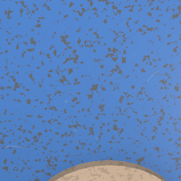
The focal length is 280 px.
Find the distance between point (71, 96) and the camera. Its depth is about 13.8 centimetres.
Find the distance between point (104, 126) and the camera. Its depth is about 14.8 centimetres.
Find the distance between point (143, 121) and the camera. Its depth is about 14.9 centimetres.
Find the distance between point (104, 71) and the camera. Its depth is about 13.5 centimetres.
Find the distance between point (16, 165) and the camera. Its depth is about 15.2 centimetres.
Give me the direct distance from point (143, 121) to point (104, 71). ~3.4 centimetres
